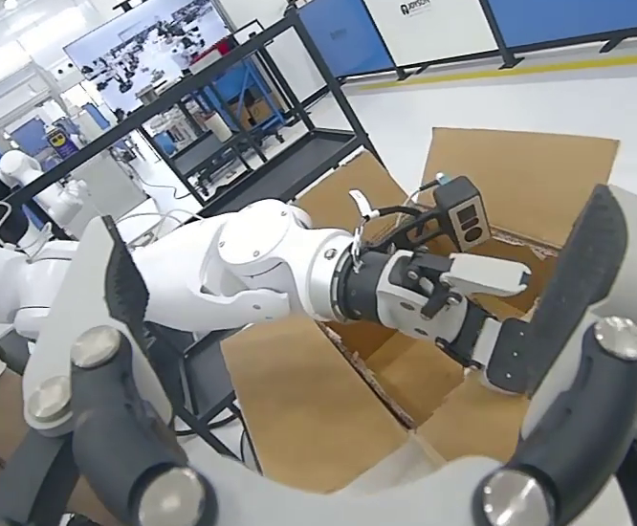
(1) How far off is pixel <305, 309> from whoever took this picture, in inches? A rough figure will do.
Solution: 16 inches.
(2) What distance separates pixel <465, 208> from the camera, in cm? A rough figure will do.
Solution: 39 centimeters.
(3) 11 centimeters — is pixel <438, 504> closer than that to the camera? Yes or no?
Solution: Yes.
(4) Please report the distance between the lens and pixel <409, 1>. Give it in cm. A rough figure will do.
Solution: 298 centimeters.
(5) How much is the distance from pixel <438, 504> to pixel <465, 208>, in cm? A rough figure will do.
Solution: 35 centimeters.
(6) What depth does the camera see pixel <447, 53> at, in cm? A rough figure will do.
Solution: 306 centimeters.
